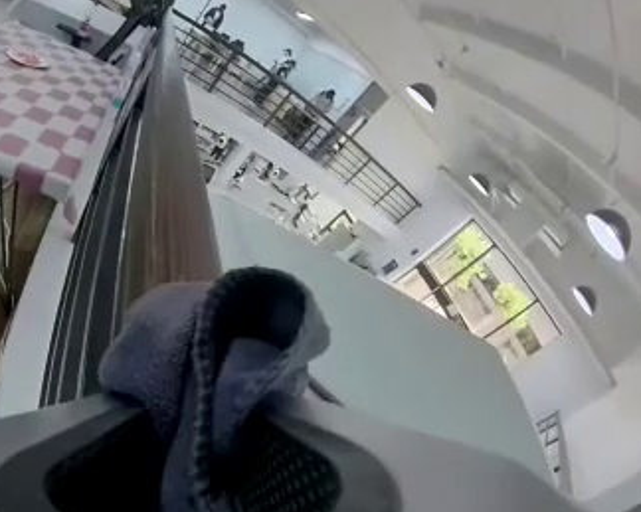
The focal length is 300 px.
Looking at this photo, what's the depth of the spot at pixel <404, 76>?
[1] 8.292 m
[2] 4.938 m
[2]
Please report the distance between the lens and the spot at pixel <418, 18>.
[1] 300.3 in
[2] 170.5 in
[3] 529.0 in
[2]
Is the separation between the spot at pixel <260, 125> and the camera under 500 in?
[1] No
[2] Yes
[2]
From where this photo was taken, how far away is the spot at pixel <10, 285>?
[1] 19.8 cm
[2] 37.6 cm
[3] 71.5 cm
[3]
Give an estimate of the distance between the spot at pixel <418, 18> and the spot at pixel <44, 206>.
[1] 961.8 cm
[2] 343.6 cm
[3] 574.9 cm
[3]
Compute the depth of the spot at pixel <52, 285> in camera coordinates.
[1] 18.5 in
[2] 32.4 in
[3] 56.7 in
[2]
